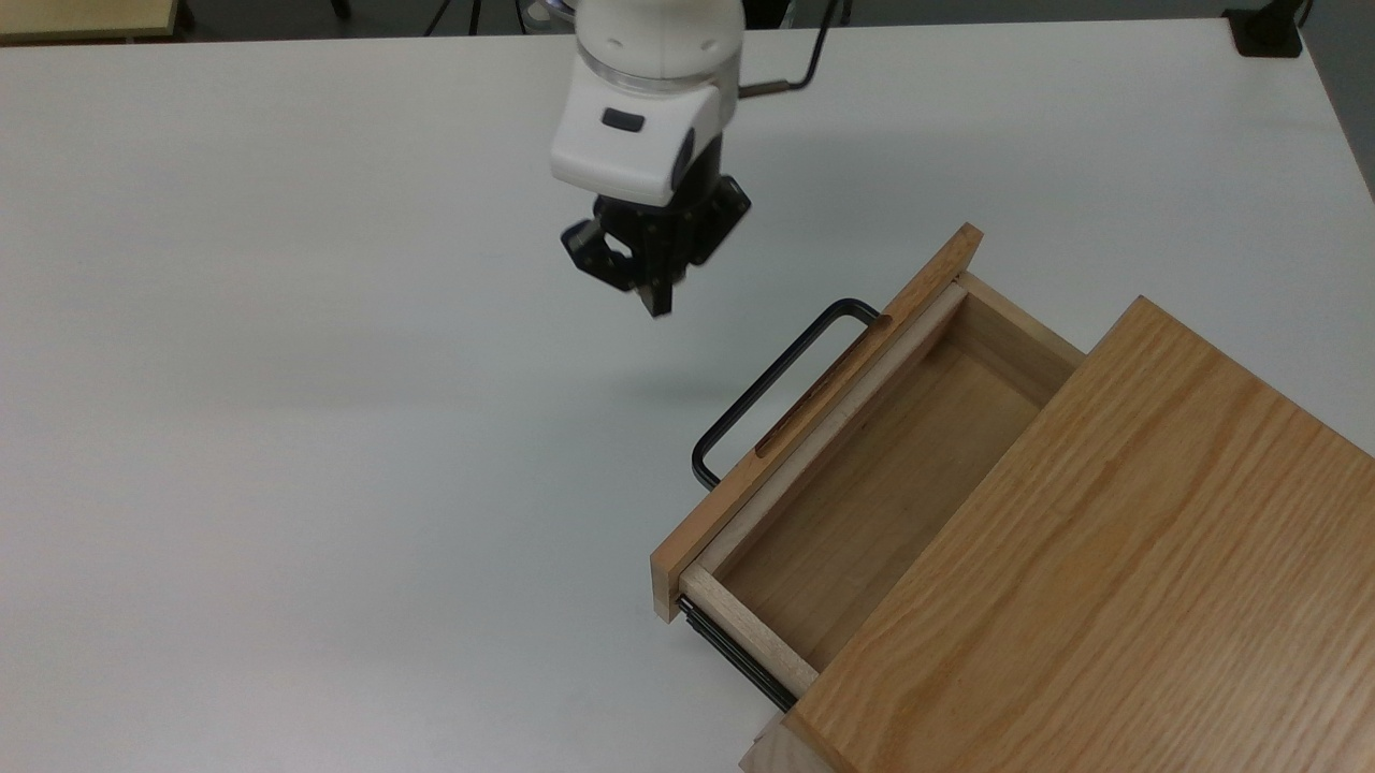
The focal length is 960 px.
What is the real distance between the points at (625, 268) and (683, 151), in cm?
14.7
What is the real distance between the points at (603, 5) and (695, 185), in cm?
12.5
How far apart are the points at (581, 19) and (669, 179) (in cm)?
9.1
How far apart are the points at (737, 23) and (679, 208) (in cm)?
11.6
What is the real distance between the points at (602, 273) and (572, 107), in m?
0.147
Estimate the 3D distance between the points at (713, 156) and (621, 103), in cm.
7.5
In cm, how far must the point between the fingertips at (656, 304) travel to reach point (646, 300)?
2.2
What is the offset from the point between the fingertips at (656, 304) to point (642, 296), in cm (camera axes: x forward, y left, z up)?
-2.5, 0.9, 0.3
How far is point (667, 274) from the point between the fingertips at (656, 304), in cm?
4.6
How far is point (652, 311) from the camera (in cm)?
67.9
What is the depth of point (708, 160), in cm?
54.2
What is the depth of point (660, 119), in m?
0.477
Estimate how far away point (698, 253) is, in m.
0.643
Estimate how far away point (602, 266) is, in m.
0.608
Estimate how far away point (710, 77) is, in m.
0.483
